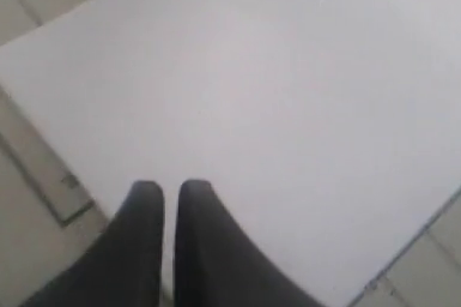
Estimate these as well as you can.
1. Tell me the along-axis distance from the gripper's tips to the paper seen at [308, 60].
67 mm
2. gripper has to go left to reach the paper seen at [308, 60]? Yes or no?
no
